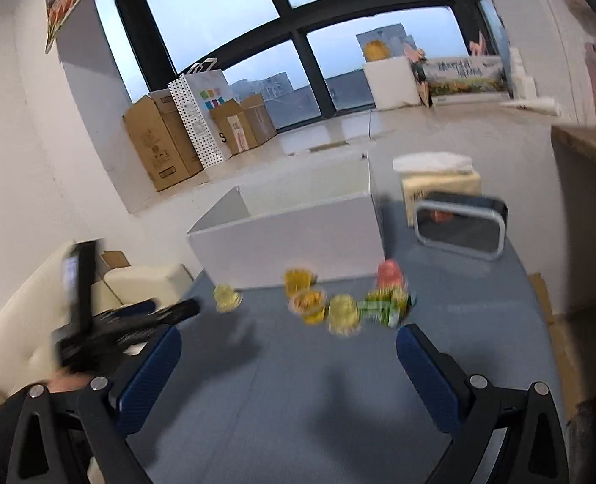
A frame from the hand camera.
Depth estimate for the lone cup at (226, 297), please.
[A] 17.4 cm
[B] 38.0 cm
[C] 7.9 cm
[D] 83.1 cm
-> [B] 38.0 cm
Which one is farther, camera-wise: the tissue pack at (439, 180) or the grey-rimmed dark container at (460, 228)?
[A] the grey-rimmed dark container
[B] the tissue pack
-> [B] the tissue pack
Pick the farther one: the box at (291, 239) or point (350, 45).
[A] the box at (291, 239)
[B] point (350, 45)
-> [B] point (350, 45)
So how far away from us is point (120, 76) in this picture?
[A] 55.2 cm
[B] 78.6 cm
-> [B] 78.6 cm
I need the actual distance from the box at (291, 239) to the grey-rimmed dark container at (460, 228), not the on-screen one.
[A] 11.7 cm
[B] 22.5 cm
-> [B] 22.5 cm
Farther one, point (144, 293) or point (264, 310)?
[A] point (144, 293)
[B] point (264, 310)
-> [A] point (144, 293)
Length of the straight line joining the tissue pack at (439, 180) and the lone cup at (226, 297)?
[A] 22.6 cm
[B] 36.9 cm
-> [B] 36.9 cm
